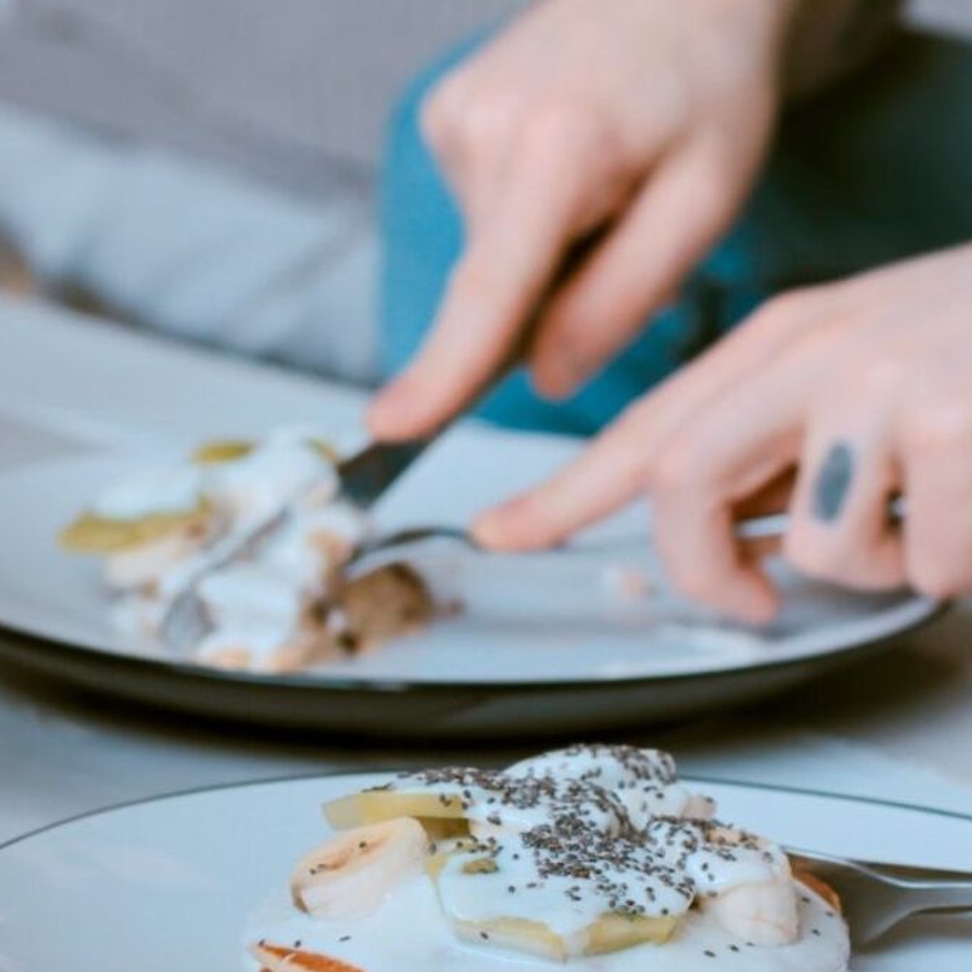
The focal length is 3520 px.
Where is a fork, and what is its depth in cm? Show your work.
Location: (460, 535)
Edge pixels: (349, 561), (783, 531)
Size in pixels = sqrt((783 - 349)^2 + (561 - 531)^2) = 435 px
Physical size: about 10.5 cm
Depth = focal length * physical size / size in pixels = 3520 * 10.5 / 435 = 85.0 cm
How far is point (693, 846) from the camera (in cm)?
59.5
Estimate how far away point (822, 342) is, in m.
0.844
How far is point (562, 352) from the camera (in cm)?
97.6
